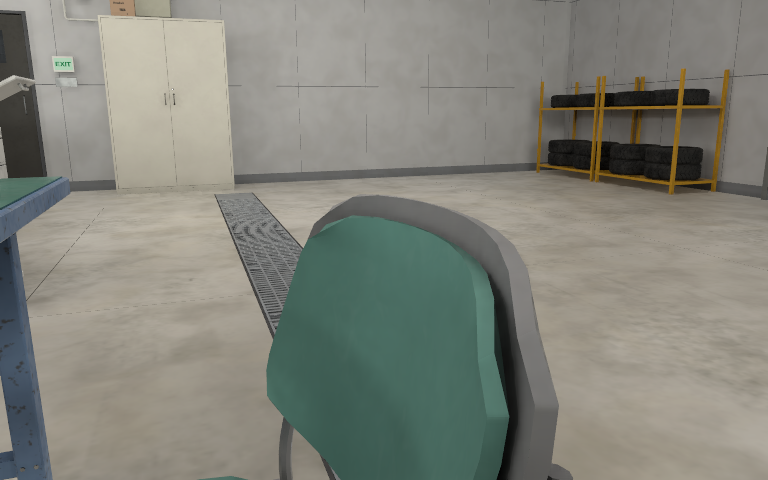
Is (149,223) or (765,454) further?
(149,223)

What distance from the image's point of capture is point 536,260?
137.14 inches

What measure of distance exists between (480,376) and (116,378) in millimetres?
1981

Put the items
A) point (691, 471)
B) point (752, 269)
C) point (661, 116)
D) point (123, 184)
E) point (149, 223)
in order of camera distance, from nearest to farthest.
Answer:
point (691, 471)
point (752, 269)
point (149, 223)
point (123, 184)
point (661, 116)

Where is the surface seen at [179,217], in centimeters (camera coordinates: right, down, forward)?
(-179.0, -19.7, 503.9)

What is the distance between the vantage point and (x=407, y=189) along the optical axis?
266.18 inches

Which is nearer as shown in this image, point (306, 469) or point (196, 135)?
point (306, 469)

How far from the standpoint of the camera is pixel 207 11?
690.1 cm

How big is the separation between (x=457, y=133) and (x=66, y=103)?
4.990 m

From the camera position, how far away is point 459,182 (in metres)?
7.397

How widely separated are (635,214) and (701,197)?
1.466 metres

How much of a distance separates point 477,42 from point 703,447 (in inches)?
290.25

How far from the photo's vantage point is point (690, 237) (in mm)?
4081

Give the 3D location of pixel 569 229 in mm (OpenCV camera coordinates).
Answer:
(1415, -80, 4392)

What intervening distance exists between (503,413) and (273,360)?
43.0 centimetres

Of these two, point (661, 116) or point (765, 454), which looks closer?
point (765, 454)

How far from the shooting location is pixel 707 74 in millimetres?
6370

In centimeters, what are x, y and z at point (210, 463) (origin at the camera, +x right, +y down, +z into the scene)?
(-44.7, 57.6, 148.3)

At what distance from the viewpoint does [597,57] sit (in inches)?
315.58

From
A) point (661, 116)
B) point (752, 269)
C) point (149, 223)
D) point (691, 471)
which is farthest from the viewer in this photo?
point (661, 116)

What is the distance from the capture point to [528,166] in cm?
875.9

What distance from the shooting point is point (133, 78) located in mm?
6341

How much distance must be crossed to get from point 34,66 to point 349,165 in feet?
12.572
